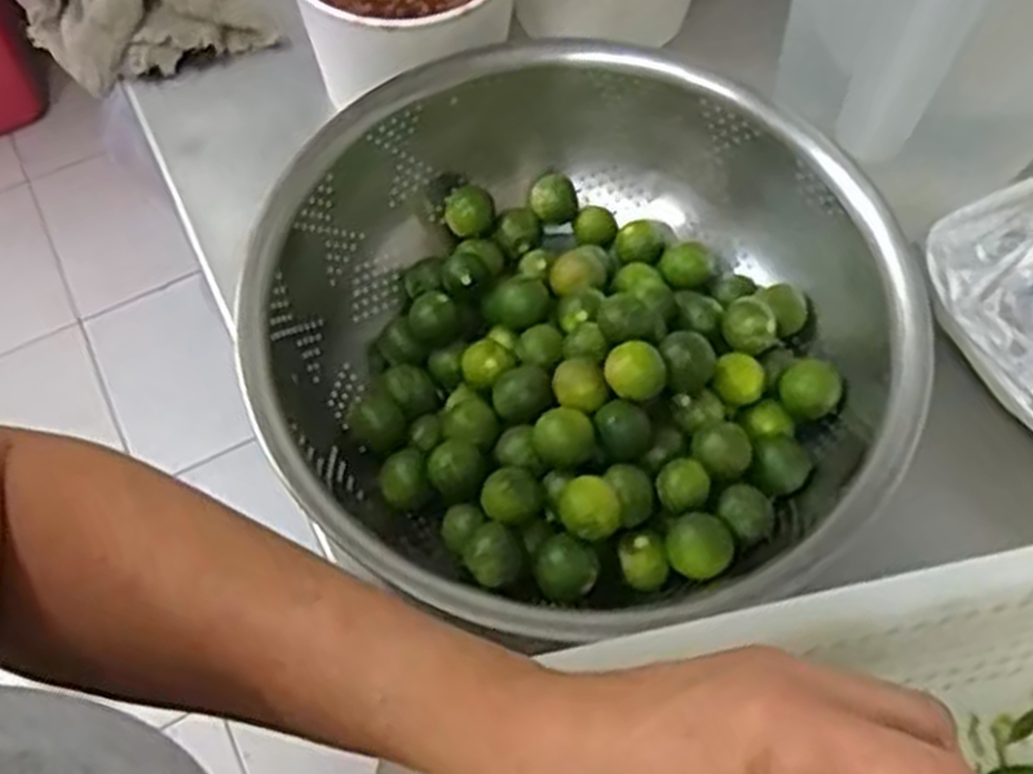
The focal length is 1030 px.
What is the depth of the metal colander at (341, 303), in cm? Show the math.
Edge pixels: (234, 341), (932, 341)
Actual size ≈ 33.6 cm
Size in the image = 932 − 234 = 698 px
Distance from the camera = focal length × actual size ÷ size in the image = 1030 × 33.6 ÷ 698 = 49.6 cm
